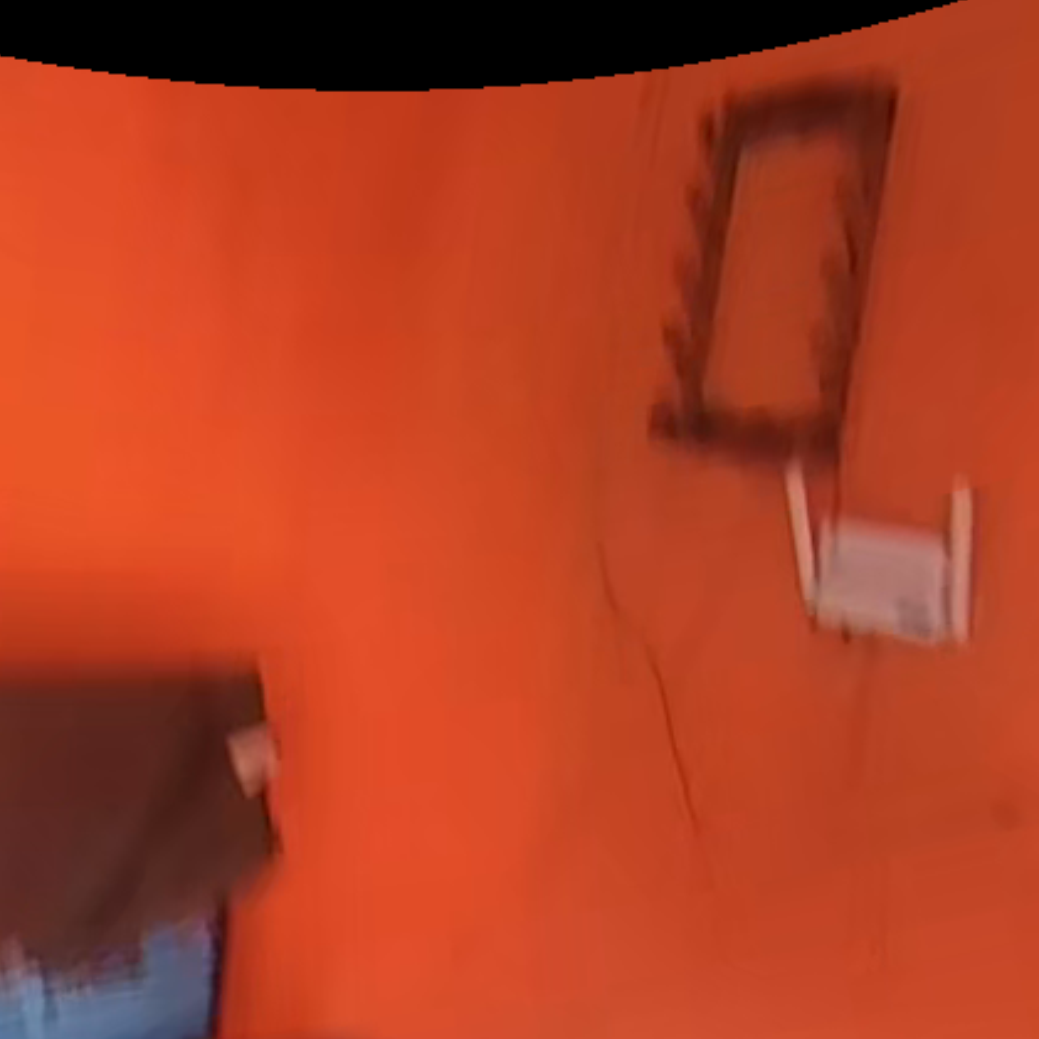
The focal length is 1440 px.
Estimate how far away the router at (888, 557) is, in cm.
157.0
